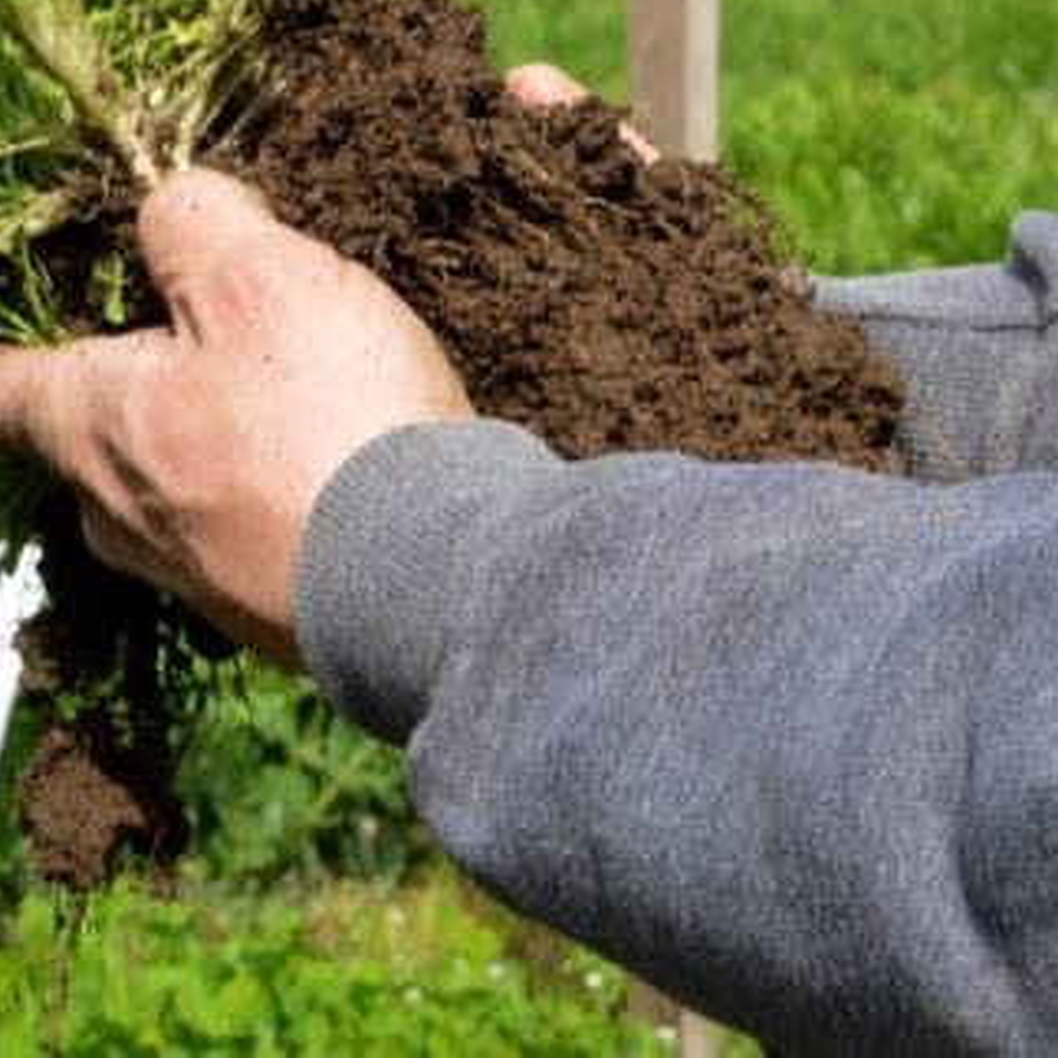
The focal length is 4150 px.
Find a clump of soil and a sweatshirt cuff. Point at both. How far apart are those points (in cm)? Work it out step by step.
Clump of soil: at (494, 284), depth ≈ 109.5 cm
Sweatshirt cuff: at (399, 560), depth ≈ 93.9 cm
Offset across the image ≈ 6.4 cm
Depth offset = 109.5 − 93.9 = 15.6 cm
Straight-line distance = √(offset across the image² + depth offset²) = √(6.4² + 15.6²) = 16.9 cm
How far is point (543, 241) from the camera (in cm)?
111.0
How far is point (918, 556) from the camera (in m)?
0.89
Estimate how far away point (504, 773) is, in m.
0.91
